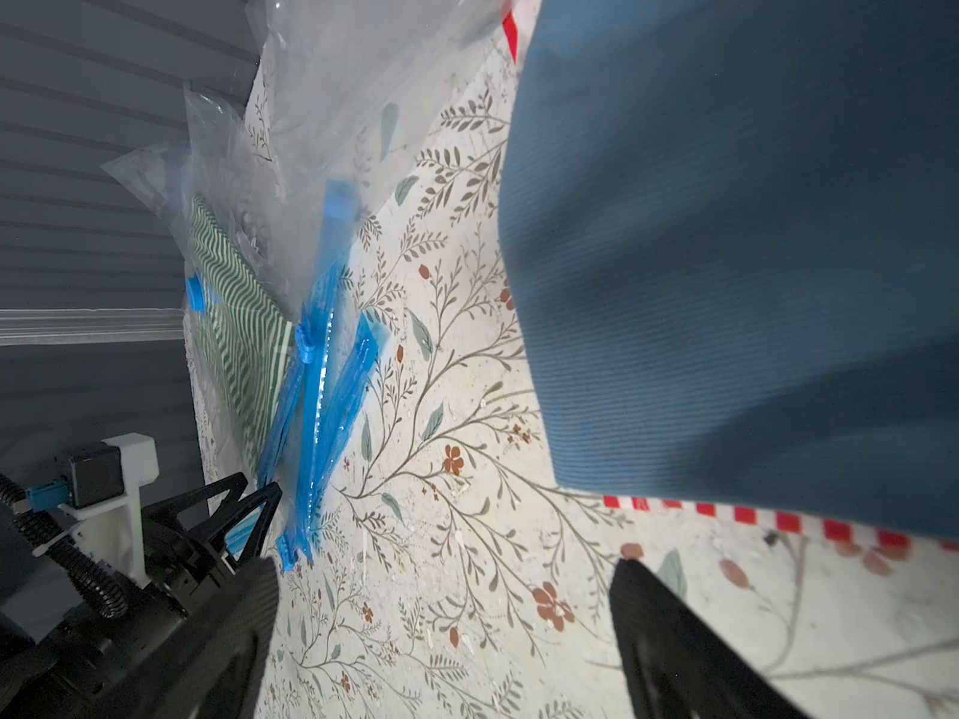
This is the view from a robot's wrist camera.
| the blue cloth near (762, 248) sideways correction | 2.8 in right |
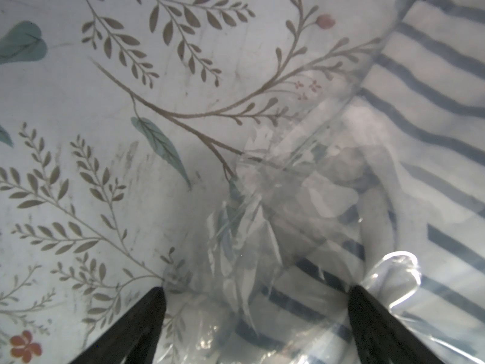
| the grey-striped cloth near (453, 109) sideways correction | 3.5 in right |
